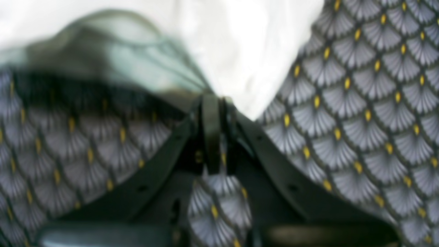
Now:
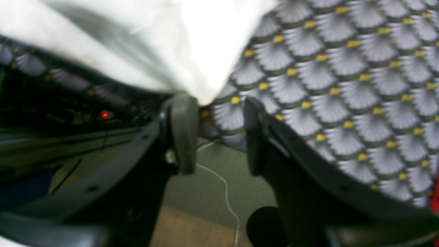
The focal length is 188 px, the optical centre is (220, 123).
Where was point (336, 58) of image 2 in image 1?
hidden
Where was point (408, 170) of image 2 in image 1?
out of view
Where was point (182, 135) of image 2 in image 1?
on the gripper
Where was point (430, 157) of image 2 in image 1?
out of view
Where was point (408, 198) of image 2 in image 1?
out of view
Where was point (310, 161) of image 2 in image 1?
on the gripper
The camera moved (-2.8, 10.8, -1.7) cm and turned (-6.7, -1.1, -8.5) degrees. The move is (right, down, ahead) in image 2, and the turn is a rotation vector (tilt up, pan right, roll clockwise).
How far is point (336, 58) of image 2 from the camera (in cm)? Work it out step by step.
In image 1: hidden, so can't triangulate
Depth by eye ≈ 15.7 cm
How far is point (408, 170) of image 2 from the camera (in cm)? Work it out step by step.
In image 1: out of view, so can't triangulate
Depth by eye ≈ 16.1 cm
